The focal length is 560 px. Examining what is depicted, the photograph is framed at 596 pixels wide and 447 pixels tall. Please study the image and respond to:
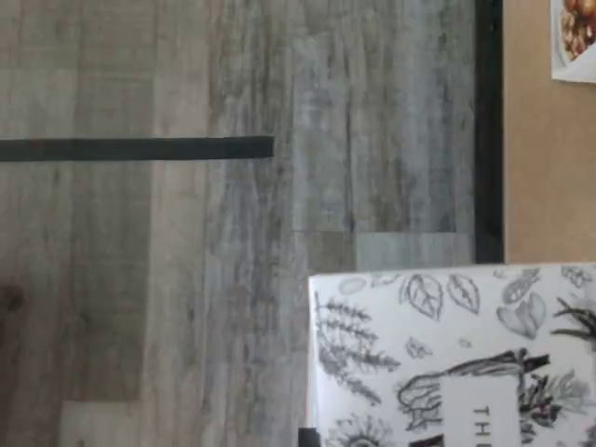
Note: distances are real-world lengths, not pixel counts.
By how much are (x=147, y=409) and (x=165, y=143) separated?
21.7cm

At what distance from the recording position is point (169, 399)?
451mm

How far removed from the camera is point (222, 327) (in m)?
0.457

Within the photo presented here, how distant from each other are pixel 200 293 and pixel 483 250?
233 millimetres

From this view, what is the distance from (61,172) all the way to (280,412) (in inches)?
10.54

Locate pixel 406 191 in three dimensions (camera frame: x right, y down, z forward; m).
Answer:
(0.084, -0.035, 0.467)

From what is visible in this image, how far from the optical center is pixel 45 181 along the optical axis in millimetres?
473

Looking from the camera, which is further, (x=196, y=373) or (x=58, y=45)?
(x=58, y=45)

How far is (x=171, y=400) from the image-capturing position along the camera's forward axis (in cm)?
45.1

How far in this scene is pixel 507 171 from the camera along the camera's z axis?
39.4 cm

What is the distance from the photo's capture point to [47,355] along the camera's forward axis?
0.457m

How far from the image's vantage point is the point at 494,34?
0.451m

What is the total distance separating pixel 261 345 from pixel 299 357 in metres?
0.032

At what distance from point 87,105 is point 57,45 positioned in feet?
0.198

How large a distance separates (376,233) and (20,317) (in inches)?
11.78

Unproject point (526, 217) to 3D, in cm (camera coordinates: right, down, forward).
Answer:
(15.2, -1.1, 39.0)

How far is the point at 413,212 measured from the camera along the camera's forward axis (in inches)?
18.30

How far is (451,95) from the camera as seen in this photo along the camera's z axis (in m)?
0.475

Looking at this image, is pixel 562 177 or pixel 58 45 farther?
pixel 58 45

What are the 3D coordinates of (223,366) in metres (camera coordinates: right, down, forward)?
(-0.066, 0.107, 0.453)

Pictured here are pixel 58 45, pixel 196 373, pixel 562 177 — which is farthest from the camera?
pixel 58 45

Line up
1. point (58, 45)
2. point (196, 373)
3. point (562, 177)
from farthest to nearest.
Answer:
point (58, 45) → point (196, 373) → point (562, 177)

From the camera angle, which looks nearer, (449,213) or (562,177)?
(562,177)
